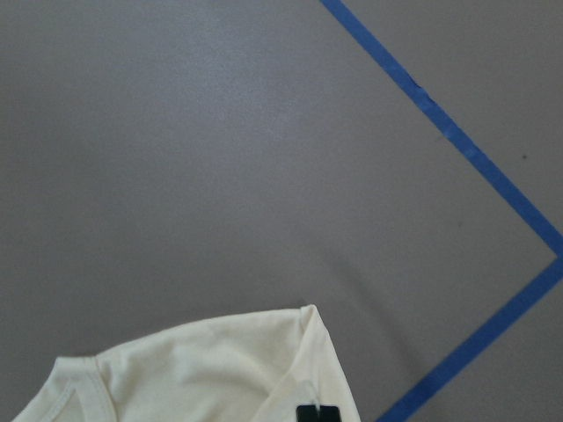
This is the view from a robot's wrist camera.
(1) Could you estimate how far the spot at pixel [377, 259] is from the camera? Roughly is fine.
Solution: 23 centimetres
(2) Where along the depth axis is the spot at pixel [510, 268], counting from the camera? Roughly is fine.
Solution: 22 centimetres
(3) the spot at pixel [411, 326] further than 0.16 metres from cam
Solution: yes
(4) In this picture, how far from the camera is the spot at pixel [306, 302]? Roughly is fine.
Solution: 22 centimetres
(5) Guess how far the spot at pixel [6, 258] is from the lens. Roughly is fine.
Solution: 23 centimetres
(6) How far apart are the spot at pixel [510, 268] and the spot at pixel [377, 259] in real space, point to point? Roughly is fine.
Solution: 7 centimetres
